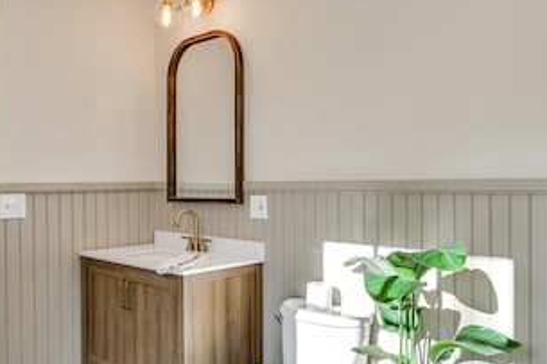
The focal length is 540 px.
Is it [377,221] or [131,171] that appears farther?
[131,171]

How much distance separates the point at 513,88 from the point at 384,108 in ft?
1.68

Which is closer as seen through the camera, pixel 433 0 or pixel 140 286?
pixel 433 0

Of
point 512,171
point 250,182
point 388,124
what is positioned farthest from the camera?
point 250,182

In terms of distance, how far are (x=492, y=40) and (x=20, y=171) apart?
226 centimetres

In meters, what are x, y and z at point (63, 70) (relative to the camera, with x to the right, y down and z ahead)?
(-1.10, -0.59, 2.92)

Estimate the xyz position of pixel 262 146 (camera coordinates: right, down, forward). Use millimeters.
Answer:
(-48, -175, 2667)

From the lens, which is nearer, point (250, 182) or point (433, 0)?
point (433, 0)

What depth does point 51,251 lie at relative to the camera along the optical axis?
2885 millimetres

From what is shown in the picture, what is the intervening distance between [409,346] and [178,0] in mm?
2208

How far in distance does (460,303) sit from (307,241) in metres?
0.75

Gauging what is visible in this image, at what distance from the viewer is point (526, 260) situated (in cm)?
176

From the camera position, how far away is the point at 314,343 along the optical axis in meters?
2.13

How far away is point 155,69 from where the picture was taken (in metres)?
3.30

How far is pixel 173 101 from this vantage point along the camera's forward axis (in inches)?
124

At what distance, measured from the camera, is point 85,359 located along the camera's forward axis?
2.94 metres

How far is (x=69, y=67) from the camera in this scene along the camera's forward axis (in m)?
2.95

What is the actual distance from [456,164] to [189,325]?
128cm

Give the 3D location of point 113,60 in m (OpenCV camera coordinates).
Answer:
(-0.90, -0.69, 3.14)

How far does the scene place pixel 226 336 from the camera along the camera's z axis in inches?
96.8

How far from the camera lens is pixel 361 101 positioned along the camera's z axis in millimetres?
2243

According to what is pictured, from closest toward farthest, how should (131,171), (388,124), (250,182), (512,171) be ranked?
(512,171) < (388,124) < (250,182) < (131,171)

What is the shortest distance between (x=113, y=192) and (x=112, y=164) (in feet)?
0.54
